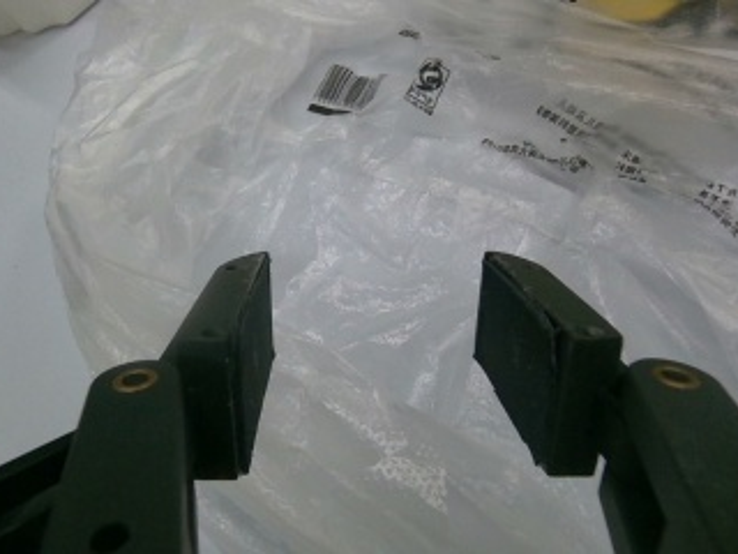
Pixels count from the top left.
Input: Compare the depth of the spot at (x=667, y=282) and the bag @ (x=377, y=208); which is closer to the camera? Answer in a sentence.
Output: The spot at (x=667, y=282) is closest.
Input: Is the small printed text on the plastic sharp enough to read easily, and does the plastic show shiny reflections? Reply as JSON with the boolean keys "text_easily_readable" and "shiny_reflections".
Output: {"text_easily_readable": false, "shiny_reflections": true}
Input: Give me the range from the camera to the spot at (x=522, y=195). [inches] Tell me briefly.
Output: Approximately 7.4 inches.
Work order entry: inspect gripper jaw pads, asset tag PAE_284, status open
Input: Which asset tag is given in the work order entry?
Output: PAE_284
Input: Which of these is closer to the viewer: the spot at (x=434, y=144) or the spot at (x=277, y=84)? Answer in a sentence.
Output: I'd say the spot at (x=434, y=144).
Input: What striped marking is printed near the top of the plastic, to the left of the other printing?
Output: A black barcode
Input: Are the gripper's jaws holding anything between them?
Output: No, they are open and empty.
